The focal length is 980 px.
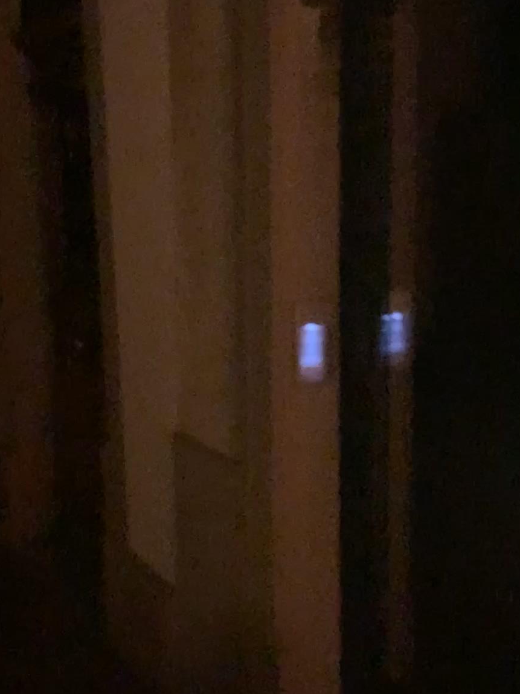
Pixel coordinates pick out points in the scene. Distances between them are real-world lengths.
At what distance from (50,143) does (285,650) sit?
86.1 inches

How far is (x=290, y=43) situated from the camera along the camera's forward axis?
2085 millimetres

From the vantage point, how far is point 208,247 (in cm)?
243

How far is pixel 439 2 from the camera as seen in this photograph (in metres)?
1.90

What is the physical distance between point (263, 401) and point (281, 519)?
0.92 feet

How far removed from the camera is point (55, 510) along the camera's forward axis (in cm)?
404

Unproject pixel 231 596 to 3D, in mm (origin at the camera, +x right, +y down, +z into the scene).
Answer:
(-72, 629, 2517)

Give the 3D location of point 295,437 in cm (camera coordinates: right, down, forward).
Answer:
(8, 21, 227)

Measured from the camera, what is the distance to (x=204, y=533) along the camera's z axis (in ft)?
8.53

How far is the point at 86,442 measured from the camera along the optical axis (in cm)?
384

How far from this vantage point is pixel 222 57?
2.27 meters

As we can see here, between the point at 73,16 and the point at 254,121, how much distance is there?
1.43m

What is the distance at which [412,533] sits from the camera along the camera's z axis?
7.11ft

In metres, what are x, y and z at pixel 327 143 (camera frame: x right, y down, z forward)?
(0.15, -0.46, 2.17)

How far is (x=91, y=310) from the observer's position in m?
3.75
